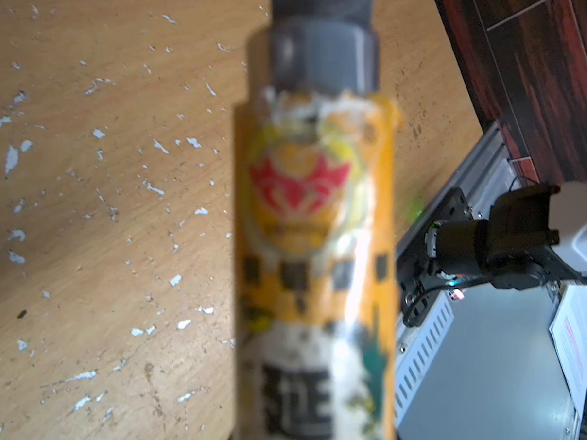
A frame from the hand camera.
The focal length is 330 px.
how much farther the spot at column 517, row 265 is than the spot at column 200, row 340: 5.6 centimeters
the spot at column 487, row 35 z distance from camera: 50.6 centimeters
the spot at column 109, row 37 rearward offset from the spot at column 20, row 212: 3.0 centimeters
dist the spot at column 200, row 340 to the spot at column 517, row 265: 28.7 centimeters
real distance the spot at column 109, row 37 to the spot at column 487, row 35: 55.2 centimeters
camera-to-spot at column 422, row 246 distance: 39.7 centimeters
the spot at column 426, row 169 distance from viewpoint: 43.9 centimeters
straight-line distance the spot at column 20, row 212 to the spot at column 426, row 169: 42.3 centimeters
